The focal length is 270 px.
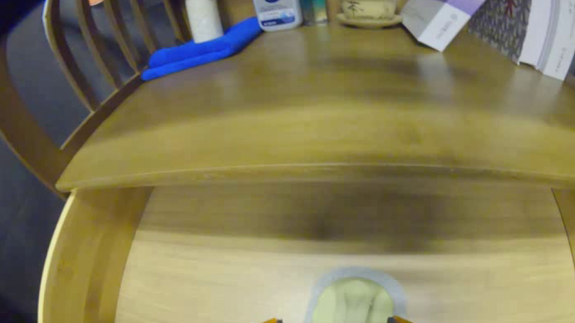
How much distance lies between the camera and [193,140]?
0.547ft

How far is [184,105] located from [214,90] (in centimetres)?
2.9

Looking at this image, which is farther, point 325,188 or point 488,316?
point 325,188

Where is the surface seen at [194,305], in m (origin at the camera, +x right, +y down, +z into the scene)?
(-0.089, 0.136, 0.193)

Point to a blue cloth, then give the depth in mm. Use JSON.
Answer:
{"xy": [197, 51], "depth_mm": 294}

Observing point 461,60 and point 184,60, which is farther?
point 184,60

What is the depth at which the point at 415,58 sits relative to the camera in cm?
21.0

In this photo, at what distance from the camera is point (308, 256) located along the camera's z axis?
0.201m

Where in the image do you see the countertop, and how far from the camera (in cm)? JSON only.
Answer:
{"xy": [348, 121], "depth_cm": 14.7}

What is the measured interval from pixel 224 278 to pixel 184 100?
7.18 inches

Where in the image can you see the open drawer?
(86, 279)

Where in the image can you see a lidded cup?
(368, 1)

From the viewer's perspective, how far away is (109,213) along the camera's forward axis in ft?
0.765

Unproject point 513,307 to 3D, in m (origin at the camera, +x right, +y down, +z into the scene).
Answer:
(0.178, 0.124, 0.122)

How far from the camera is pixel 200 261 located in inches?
8.68

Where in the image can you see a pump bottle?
(202, 6)

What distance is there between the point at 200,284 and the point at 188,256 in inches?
1.36

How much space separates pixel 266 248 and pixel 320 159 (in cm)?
12.6

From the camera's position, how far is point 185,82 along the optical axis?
0.261 meters

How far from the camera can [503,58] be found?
214 millimetres

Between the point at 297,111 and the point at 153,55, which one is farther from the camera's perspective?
the point at 153,55

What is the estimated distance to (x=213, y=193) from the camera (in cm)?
27.1
